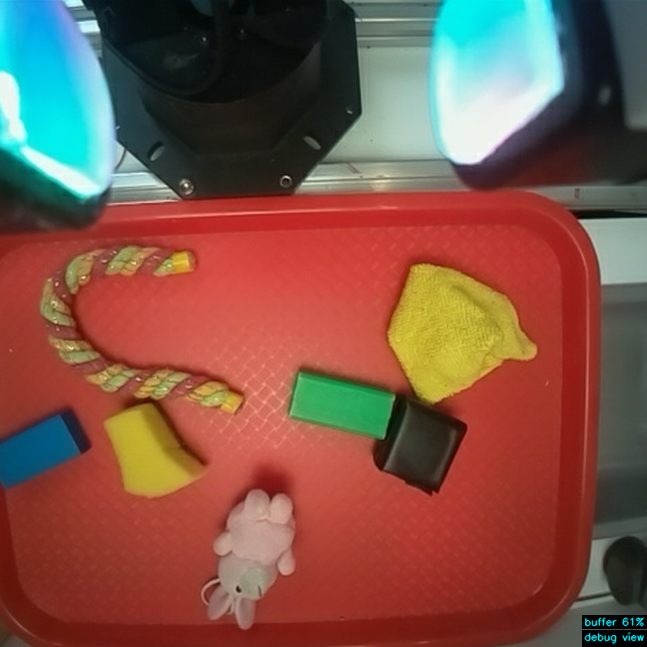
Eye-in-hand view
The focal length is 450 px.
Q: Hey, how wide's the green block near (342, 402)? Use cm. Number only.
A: 3.0
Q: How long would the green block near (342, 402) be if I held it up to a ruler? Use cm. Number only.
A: 6.0
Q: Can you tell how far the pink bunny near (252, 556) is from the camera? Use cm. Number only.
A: 26.1
